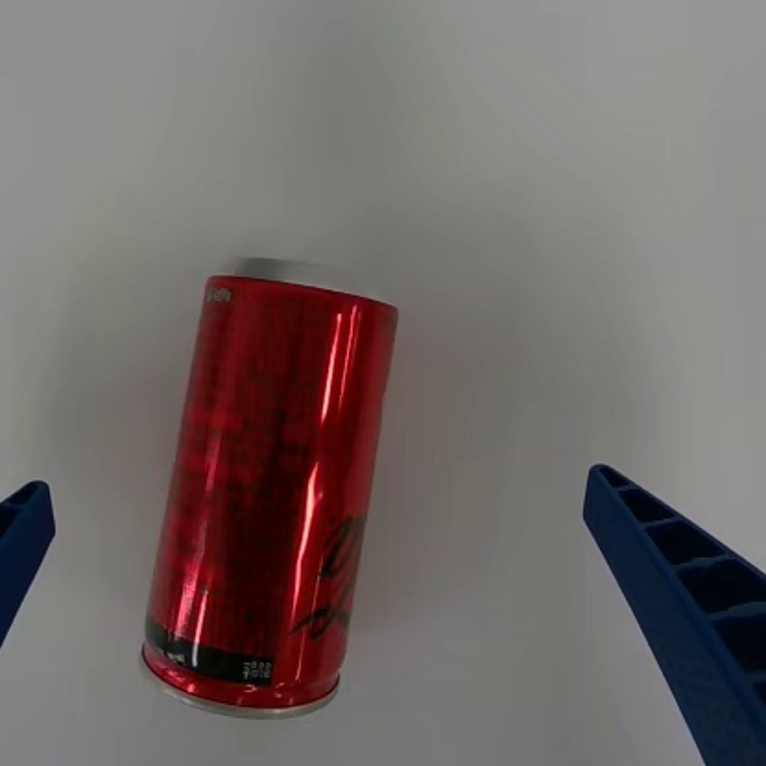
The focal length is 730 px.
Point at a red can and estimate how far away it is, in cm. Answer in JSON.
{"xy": [270, 488], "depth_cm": 16.7}
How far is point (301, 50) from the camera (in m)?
0.230
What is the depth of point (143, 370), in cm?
22.2
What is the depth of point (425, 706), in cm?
20.9
